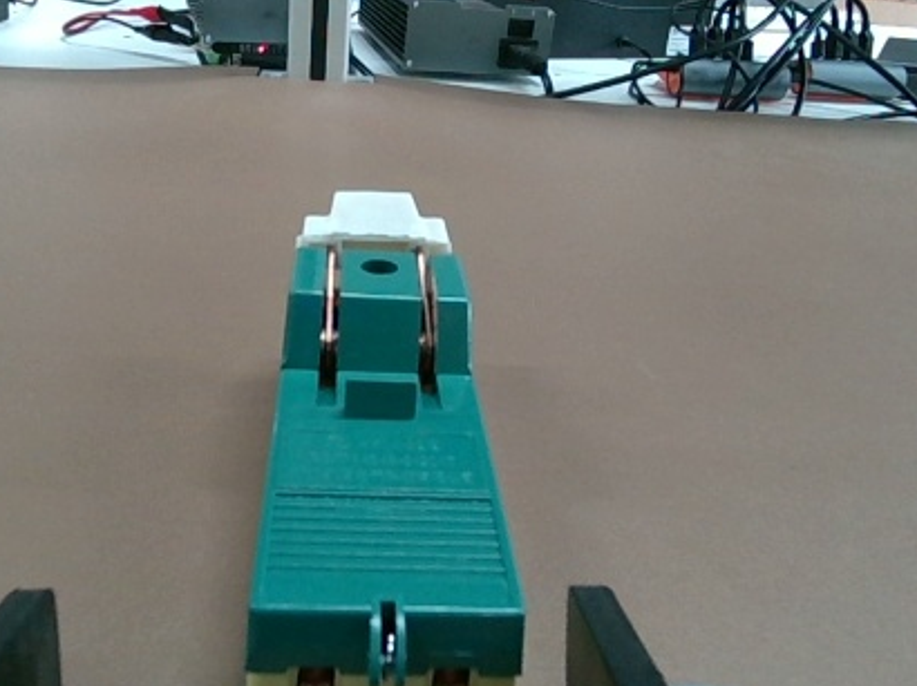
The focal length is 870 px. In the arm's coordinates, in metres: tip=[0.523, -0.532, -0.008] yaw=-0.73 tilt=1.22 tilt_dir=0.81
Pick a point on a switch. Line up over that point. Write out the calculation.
Switch: at (383, 474)
Spot straight below the gripper: (317, 607)
Gap right in the picture ~ 0.010 m
Gap up in the picture ~ 0.004 m
Picture right, in the arm's axes = (cos(yaw), sin(yaw)) = (cos(-0.73), sin(-0.73)) = (0.745, -0.667)
Picture up, in the arm's axes = (-sin(yaw), cos(yaw)) = (0.667, 0.745)
Move = gap right * picture right + gap up * picture up = 0.010 * (0.745, -0.667) + 0.004 * (0.667, 0.745) = (0.010, -0.004) m
Goal = tip + move = (0.523, -0.532) + (0.010, -0.004) = (0.533, -0.536) m
Length of the move = sqrt(0.010**2 + (-0.004)**2) = 0.011 m
Lined up already (within 0.02 m)? 0.011 < 0.02, so yes
